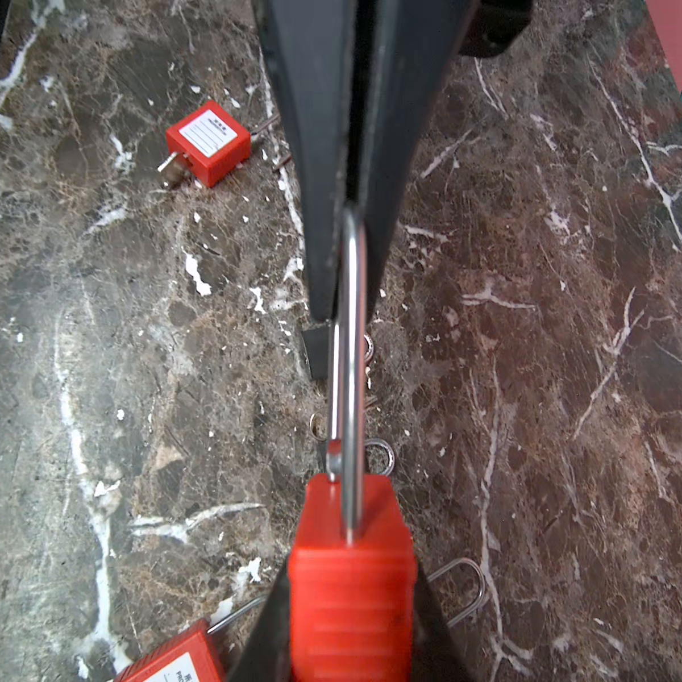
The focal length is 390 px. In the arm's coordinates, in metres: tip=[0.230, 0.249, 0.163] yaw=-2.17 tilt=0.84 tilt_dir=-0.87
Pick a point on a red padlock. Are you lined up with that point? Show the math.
Red padlock: pixel (351, 583)
Going straight down, the gripper lands at: (270, 526)
Error right in the image ≈ -0.009 m (measured in the arm's xy plane; from this camera angle, the point appears right of the landing spot)
Error up in the image ≈ 0.004 m
Image right, in the arm's axes = (cos(yaw), sin(yaw)) = (cos(-2.17), sin(-2.17)) = (-0.564, -0.826)
Image up, in the arm's axes = (-sin(yaw), cos(yaw)) = (0.826, -0.564)
Move = error right × image right + error up × image up = -0.009 × (-0.564, -0.826) + 0.004 × (0.826, -0.564) = (0.008, 0.005) m
Goal = tip + move = (0.230, 0.249) + (0.008, 0.005) = (0.238, 0.254) m
Length of the move = √(0.008² + 0.005²) = 0.009 m
Lined up (within 0.02 m)? 0.009 < 0.02, so yes
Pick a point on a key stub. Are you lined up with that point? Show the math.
Key stub: pixel (169, 169)
Going straight down, the gripper lands at: (270, 526)
Error right in the image ≈ -0.085 m
Error up in the image ≈ 0.224 m
Image right, in the arm's axes = (cos(yaw), sin(yaw)) = (cos(-2.17), sin(-2.17)) = (-0.564, -0.826)
Image up, in the arm's axes = (-sin(yaw), cos(yaw)) = (0.826, -0.564)
Move = error right × image right + error up × image up = -0.085 × (-0.564, -0.826) + 0.224 × (0.826, -0.564) = (0.233, -0.056) m
Goal = tip + move = (0.230, 0.249) + (0.233, -0.056) = (0.463, 0.193) m
Length of the move = √(0.233² + (-0.056)²) = 0.240 m
Lined up (within 0.02 m)? 0.240 ≥ 0.02, so no
